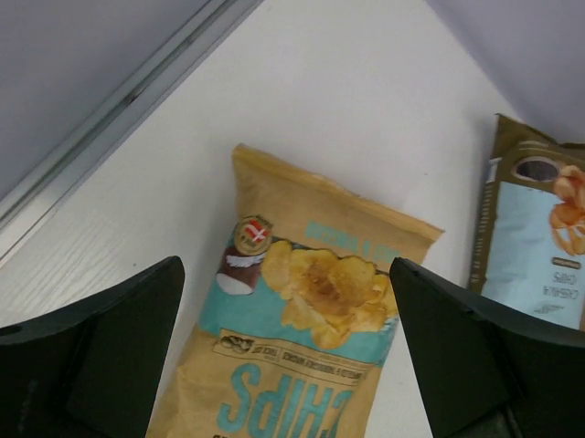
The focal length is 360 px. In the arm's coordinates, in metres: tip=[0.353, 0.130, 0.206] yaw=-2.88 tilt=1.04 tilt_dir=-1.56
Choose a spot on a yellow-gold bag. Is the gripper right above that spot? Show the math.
Yellow-gold bag: pixel (302, 338)
Spot straight below the gripper: (225, 267)
Error right in the picture ≈ 0.062 m
Error up in the picture ≈ -0.056 m
Picture right, in the arm's axes = (cos(yaw), sin(yaw)) = (cos(-2.88), sin(-2.88)) = (-0.966, -0.259)
Picture up, in the arm's axes = (-sin(yaw), cos(yaw)) = (0.259, -0.966)
Move = error right · picture right + error up · picture up = 0.062 · (-0.966, -0.259) + (-0.056) · (0.259, -0.966) = (-0.074, 0.038) m
Target = tip + move = (0.353, 0.130) + (-0.074, 0.038) = (0.279, 0.168) m
Length of the move = √((-0.074)² + 0.038²) = 0.083 m
Lined up (within 0.02 m)? 0.083 ≥ 0.02, so no
